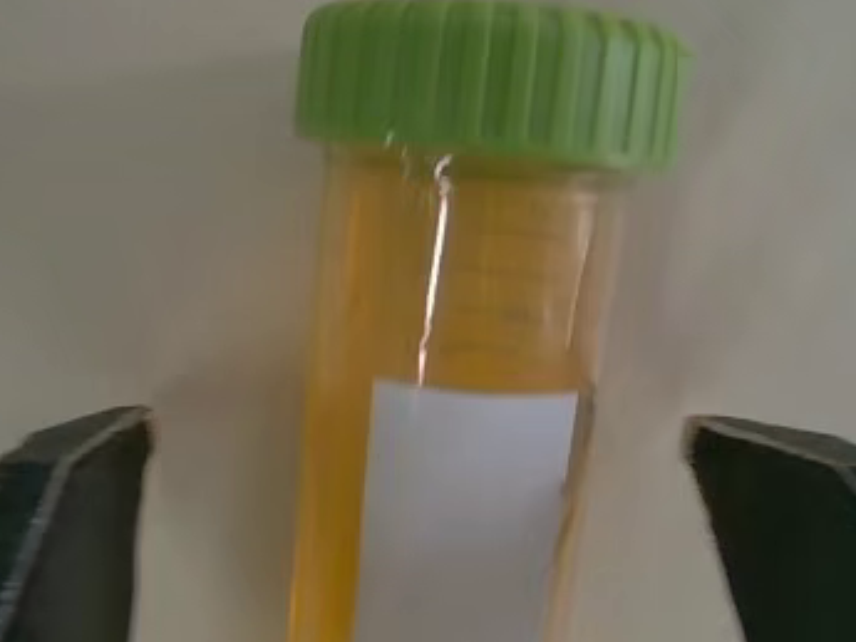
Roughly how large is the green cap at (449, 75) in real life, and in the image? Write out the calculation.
Actual span ≈ 3.4 cm
Endpoints: (302, 62), (677, 97)
Span in the image = √((677 − 302)² + (97 − 62)²) = 377 px
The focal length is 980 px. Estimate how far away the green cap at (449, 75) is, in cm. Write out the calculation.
Depth = focal length × actual span / span in the image = 980 × 3.4 / 377 = 8.8 cm
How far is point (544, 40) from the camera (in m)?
0.081
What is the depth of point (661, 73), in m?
0.086
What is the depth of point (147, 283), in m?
0.114
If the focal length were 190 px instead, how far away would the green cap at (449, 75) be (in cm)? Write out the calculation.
Depth = focal length × actual span / span in the image = 190 × 3.4 / 377 = 1.7 cm
